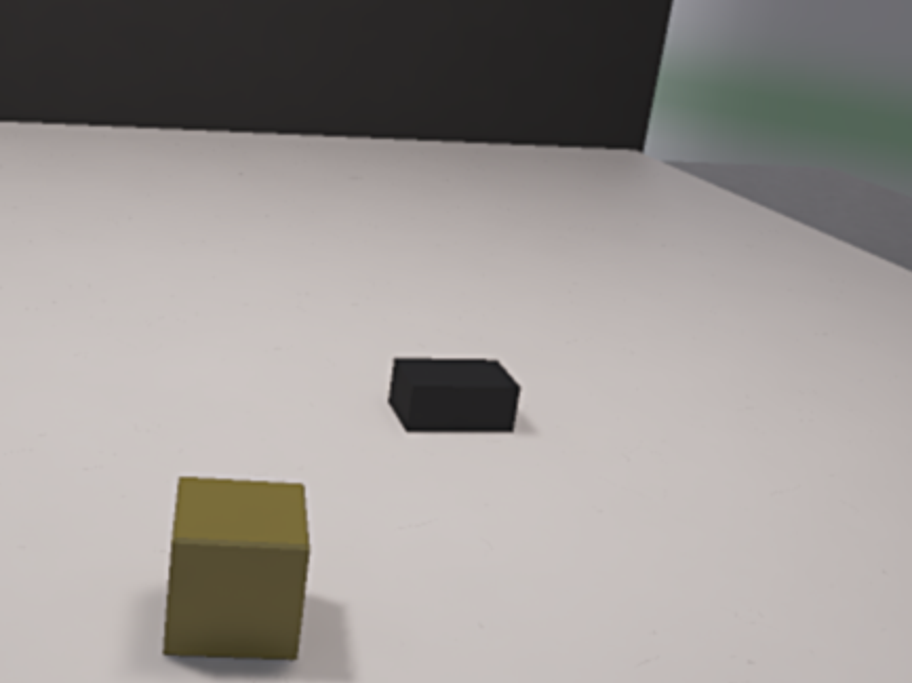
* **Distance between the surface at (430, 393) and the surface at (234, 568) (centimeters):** 22.1
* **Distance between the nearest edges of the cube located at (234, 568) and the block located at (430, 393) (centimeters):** 16.2
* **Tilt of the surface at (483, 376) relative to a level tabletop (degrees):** 1
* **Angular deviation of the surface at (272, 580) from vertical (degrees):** 0
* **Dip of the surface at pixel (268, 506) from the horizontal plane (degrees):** 0
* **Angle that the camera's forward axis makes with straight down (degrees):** 70
